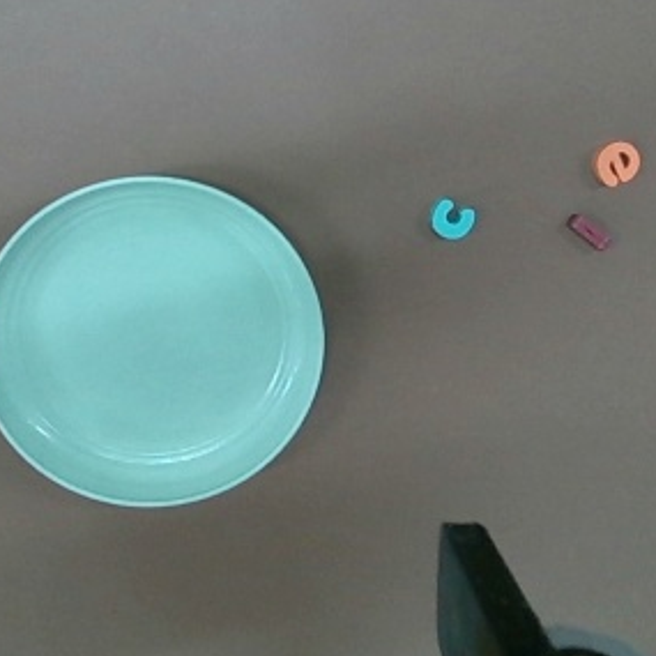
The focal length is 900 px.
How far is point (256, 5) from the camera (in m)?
0.496
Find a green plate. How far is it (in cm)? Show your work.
Pixel: (148, 332)
Endpoints: (149, 178), (149, 505)
Size in the image = 505 − 178 = 327 px
Real size ≈ 19.4 cm
Depth = focal length × real size / size in the image = 900 × 19.4 / 327 = 53.4 cm
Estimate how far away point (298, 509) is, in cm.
55.4
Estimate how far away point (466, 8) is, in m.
0.501
